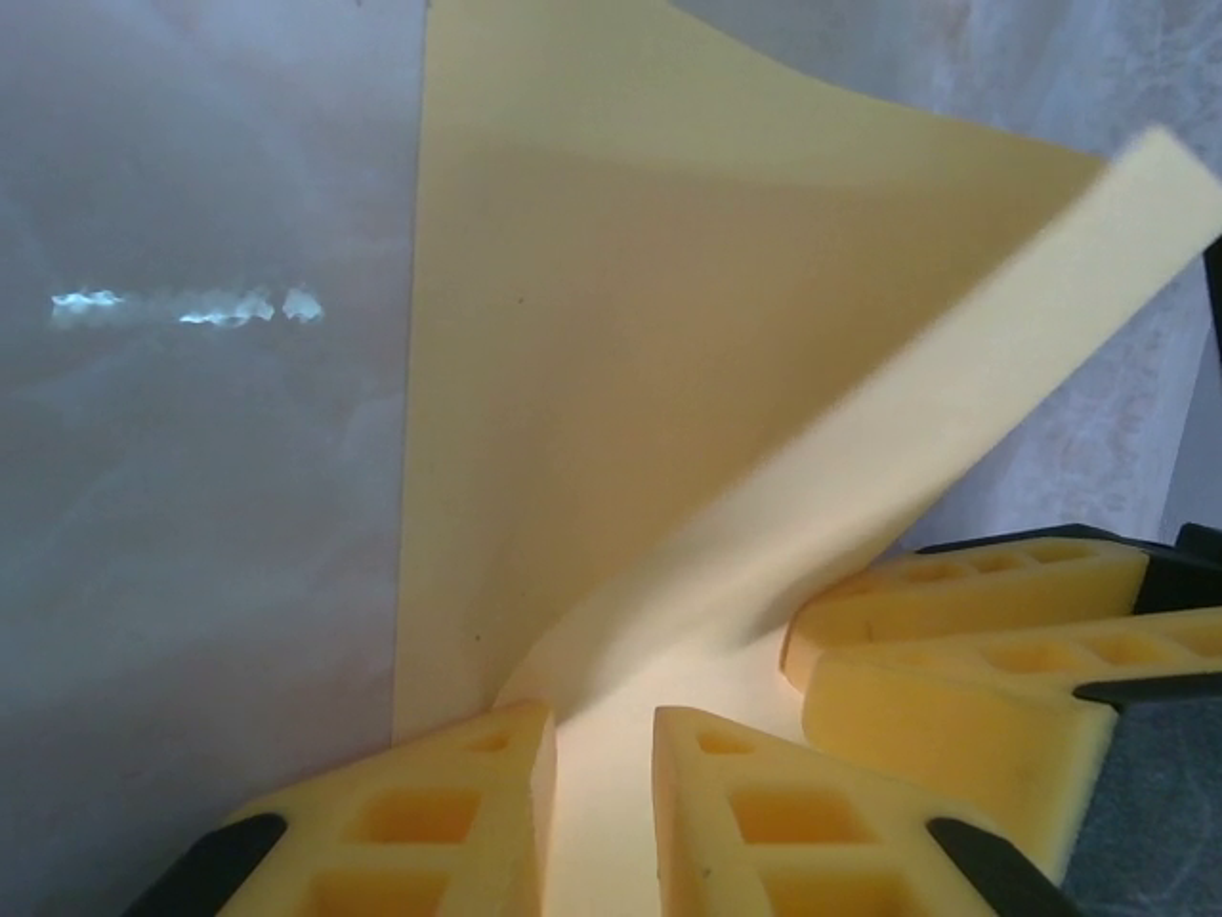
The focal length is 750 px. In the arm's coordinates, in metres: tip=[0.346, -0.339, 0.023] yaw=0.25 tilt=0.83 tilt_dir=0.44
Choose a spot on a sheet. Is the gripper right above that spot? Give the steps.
Sheet: pixel (631, 383)
Going straight down, the gripper lands at: (573, 719)
Gap right in the image ≈ 0.010 m
Gap up in the image ≈ 0.042 m
Image right, in the arm's axes = (cos(yaw), sin(yaw)) = (cos(0.25), sin(0.25)) = (0.969, 0.247)
Image up, in the arm's axes = (-sin(yaw), cos(yaw)) = (-0.247, 0.969)
Move = gap right × image right + gap up × image up = 0.010 × (0.969, 0.247) + 0.042 × (-0.247, 0.969) = (-0.001, 0.043) m
Goal = tip + move = (0.346, -0.339) + (-0.001, 0.043) = (0.345, -0.296) m
Length of the move = √((-0.001)² + 0.043²) = 0.043 m
Lined up (within 0.02 m)? 0.043 ≥ 0.02, so no
